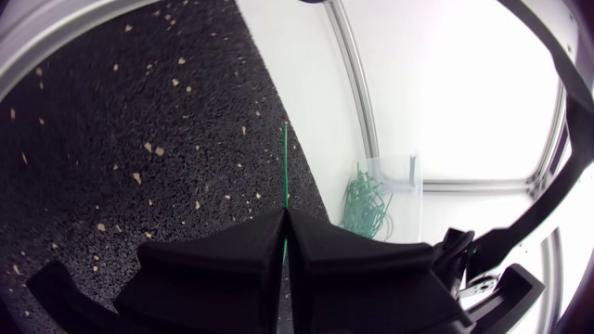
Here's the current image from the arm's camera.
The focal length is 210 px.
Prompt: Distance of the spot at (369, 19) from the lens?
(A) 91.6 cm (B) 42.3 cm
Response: (B)

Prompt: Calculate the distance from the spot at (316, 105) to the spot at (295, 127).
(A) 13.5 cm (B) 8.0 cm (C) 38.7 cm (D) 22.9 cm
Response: (B)

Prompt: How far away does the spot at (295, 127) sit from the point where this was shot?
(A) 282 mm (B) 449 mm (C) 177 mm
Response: (A)

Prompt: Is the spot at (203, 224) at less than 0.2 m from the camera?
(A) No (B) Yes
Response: (B)

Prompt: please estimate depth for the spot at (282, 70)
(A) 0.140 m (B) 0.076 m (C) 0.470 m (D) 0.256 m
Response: (D)

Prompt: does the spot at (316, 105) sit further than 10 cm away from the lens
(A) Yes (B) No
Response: (A)

